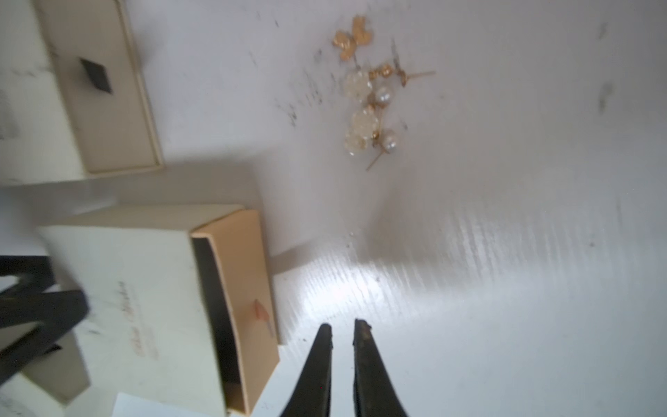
Question: Estimate the distance between the camera and point <412, 392>.
Answer: 12.7 cm

Question: Please report the distance between the lens and point <386, 264>.
Answer: 11.5 cm

Question: Estimate the distance that separates point <281, 271> and point <412, 392>.
Answer: 9.4 cm

